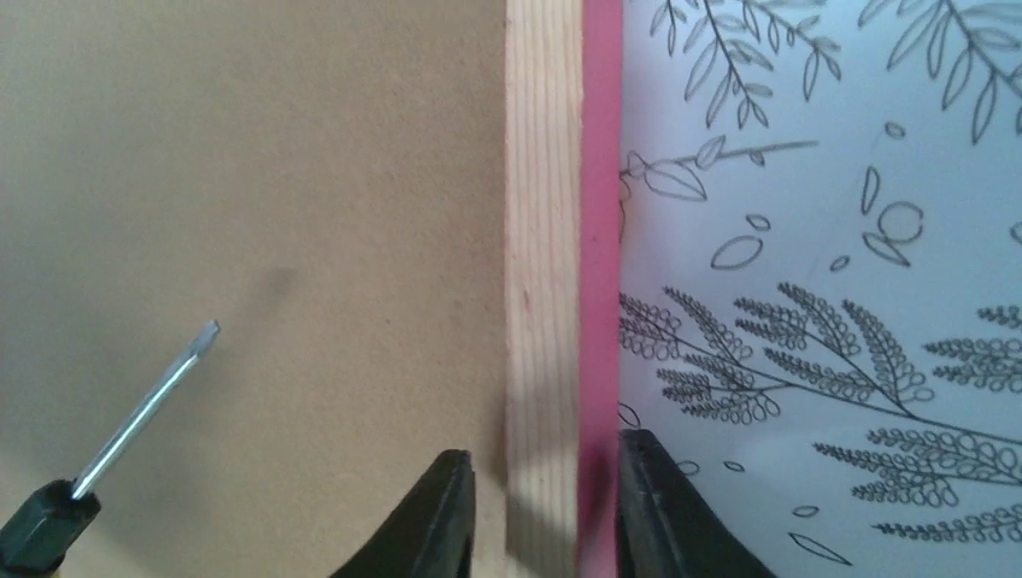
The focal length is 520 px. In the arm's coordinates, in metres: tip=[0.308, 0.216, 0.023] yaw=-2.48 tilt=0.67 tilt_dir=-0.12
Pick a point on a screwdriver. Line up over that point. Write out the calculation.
Screwdriver: at (58, 511)
Going straight down, the gripper lands at: (523, 477)
Error right in the picture ≈ -0.089 m
Error up in the picture ≈ -0.010 m
Picture right, in the arm's axes = (cos(yaw), sin(yaw)) = (cos(-2.48), sin(-2.48)) = (-0.789, -0.614)
Picture up, in the arm's axes = (-sin(yaw), cos(yaw)) = (0.614, -0.789)
Move = error right * picture right + error up * picture up = -0.089 * (-0.789, -0.614) + (-0.010) * (0.614, -0.789) = (0.064, 0.063) m
Goal = tip + move = (0.308, 0.216) + (0.064, 0.063) = (0.372, 0.279) m
Distance to move = sqrt(0.064^2 + 0.063^2) = 0.090 m
Already lined up (within 0.02 m)? 0.090 >= 0.02, so no
